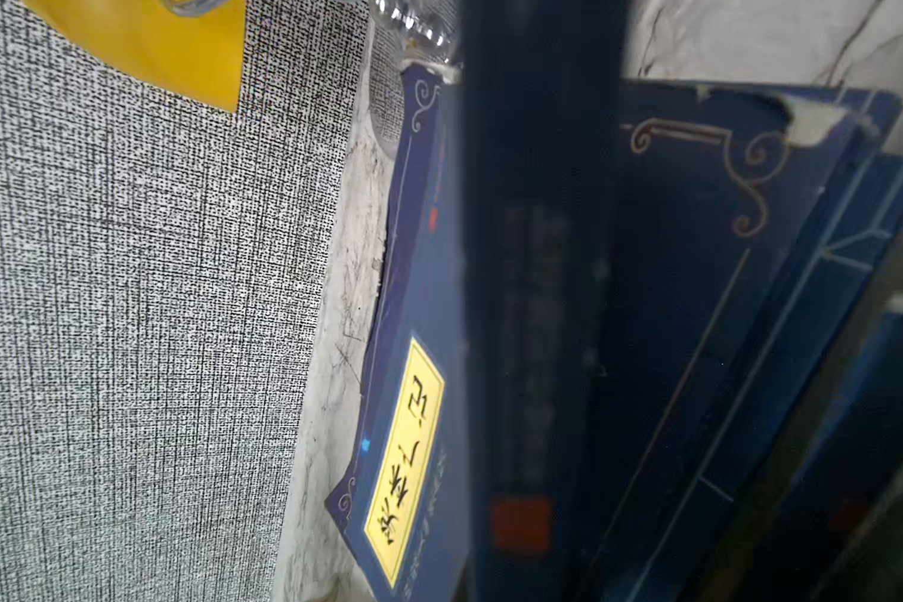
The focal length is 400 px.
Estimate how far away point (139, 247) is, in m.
0.39
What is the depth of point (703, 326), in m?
0.08
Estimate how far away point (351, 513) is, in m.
0.18
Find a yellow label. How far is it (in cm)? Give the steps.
Position in the image: (394, 503)
Endpoints: (379, 562), (430, 359)
Size in pixels = sqrt((430 - 379)^2 + (562 - 359)^2) = 209 px
Real size ≈ 8.0 cm
Distance = focal length * real size / size in pixels = 400 * 8.0 / 209 = 15.3 cm
